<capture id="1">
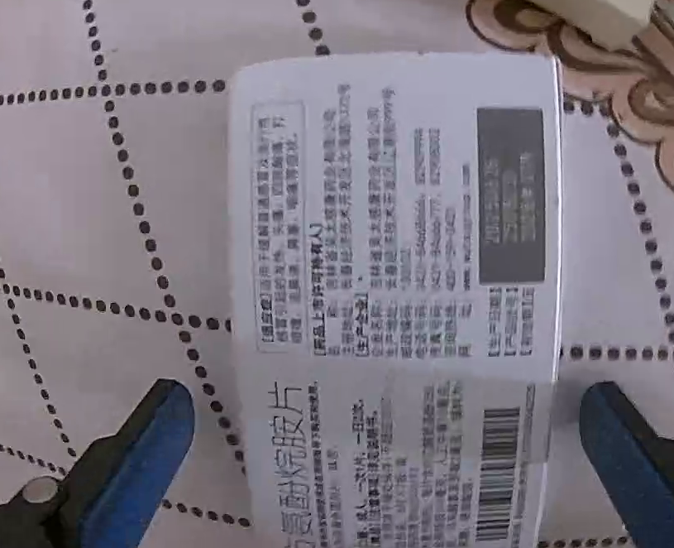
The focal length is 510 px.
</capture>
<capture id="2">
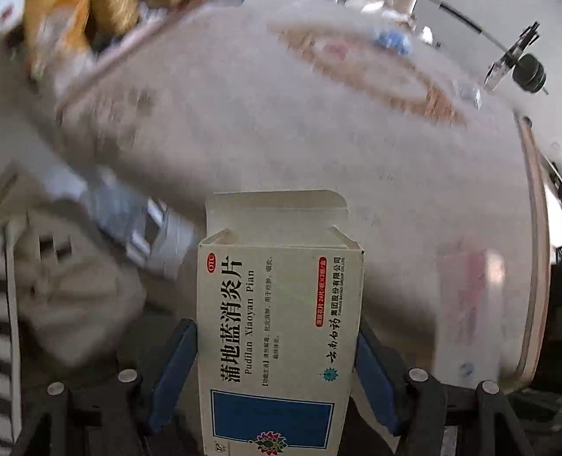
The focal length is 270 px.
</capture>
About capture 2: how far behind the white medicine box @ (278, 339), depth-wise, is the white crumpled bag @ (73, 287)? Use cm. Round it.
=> The white crumpled bag @ (73, 287) sits 30 cm further back.
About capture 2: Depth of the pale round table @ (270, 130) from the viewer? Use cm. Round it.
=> Close to 30 cm.
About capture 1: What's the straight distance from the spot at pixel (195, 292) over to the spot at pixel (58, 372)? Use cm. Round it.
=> Looks like 5 cm.
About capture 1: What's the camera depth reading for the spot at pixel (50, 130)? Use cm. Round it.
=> Close to 12 cm.
